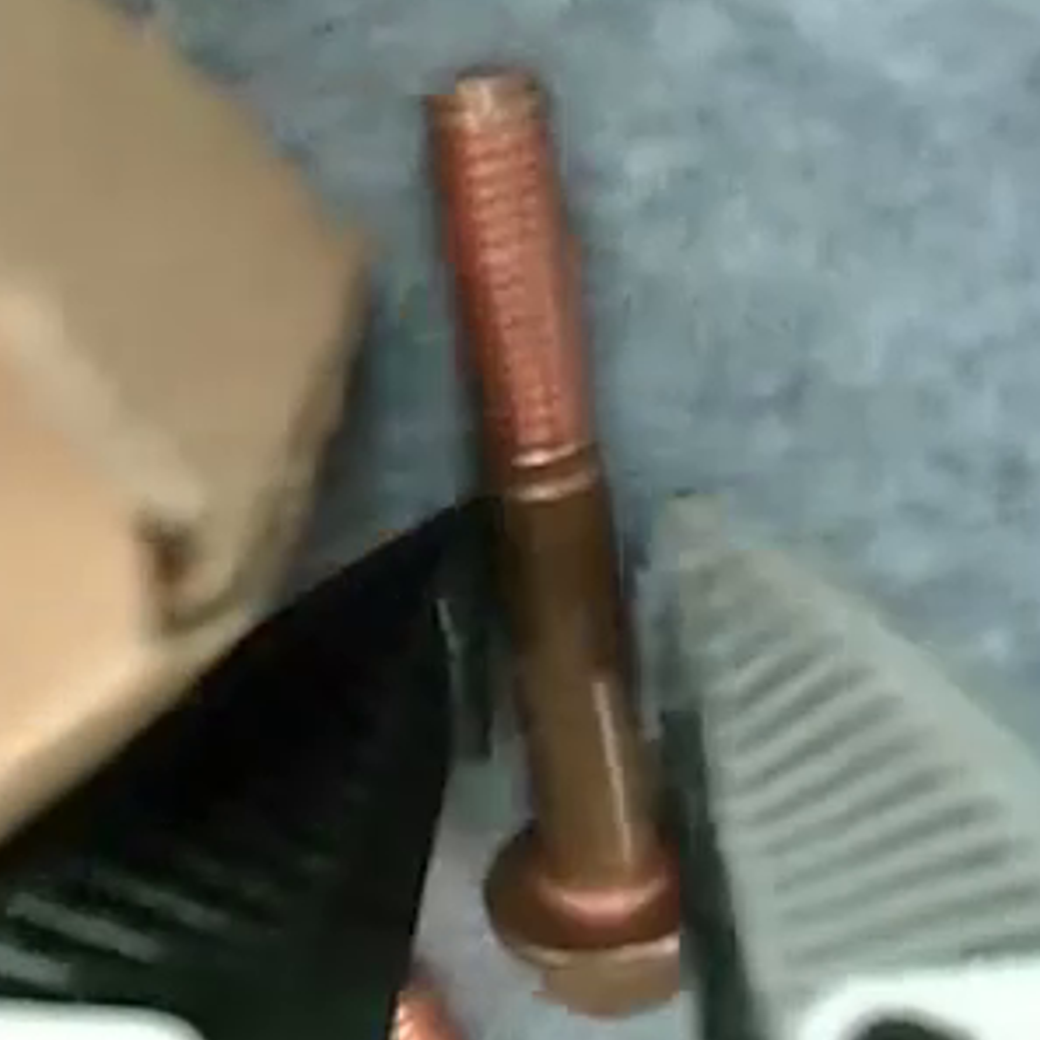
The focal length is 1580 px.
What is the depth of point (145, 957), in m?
0.08
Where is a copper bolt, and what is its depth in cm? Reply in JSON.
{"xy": [586, 880], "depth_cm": 12.1}
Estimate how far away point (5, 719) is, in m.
0.07
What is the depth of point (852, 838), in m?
0.09
